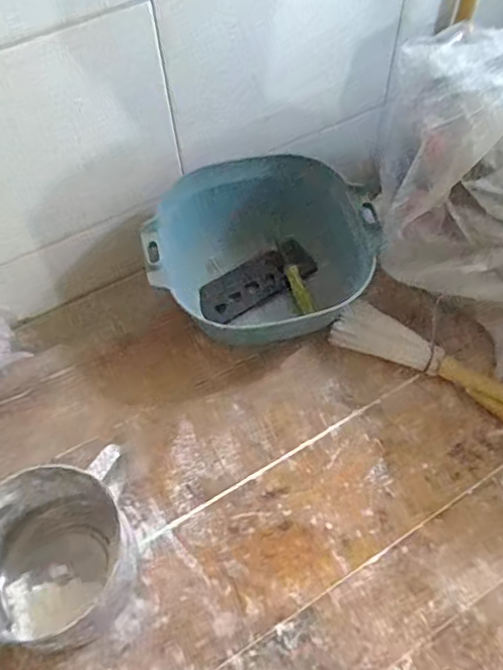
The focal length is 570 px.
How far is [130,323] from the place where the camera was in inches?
28.27

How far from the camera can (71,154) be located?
641 millimetres

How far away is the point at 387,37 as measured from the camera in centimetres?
74.1

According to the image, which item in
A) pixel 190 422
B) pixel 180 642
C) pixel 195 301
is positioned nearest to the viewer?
pixel 180 642

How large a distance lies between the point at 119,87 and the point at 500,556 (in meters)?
0.620

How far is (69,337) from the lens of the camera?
72.0 cm

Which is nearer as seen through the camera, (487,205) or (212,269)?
(487,205)

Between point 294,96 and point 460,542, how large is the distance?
0.566 meters

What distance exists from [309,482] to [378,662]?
17.2 cm

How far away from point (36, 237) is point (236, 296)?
25.9 cm

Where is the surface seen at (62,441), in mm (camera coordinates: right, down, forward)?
(-213, 120, 636)

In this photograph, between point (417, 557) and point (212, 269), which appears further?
point (212, 269)

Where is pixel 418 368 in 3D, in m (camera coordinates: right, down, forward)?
(0.193, 0.038, 0.654)

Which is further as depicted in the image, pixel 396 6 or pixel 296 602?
pixel 396 6

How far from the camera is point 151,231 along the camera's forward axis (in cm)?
64.4

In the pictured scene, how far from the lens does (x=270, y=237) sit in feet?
2.424

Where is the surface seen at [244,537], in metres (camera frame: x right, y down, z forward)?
(-0.007, 0.203, 0.568)

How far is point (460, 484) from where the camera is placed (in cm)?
59.5

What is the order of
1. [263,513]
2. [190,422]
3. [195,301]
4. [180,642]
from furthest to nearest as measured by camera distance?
[195,301]
[190,422]
[263,513]
[180,642]

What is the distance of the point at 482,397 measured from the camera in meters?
0.630

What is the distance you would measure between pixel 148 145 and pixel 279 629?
0.546 metres

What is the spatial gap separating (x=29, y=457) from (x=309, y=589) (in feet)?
1.075

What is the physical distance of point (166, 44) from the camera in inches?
23.49
